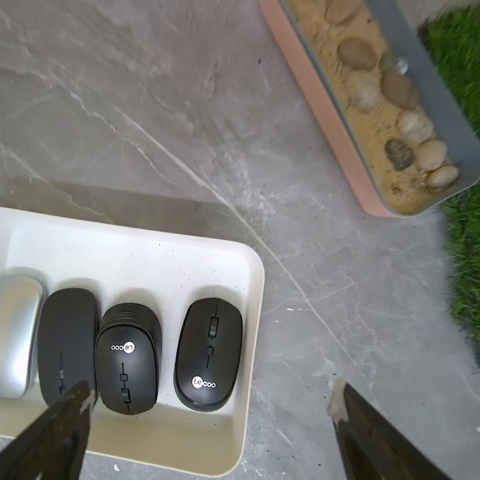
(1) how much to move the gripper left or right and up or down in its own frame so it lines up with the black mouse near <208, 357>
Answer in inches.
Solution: 0.2 inches right, 4.2 inches down
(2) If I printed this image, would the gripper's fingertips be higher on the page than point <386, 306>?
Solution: no
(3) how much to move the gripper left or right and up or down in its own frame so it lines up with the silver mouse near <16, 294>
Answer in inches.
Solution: 7.2 inches left, 2.9 inches down
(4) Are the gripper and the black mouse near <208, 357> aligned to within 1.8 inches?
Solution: no
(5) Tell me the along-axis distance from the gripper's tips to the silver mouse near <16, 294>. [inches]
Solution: 5.9 inches
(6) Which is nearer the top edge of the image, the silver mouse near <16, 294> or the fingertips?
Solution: the silver mouse near <16, 294>
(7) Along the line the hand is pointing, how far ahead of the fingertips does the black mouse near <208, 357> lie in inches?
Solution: 4.3 inches
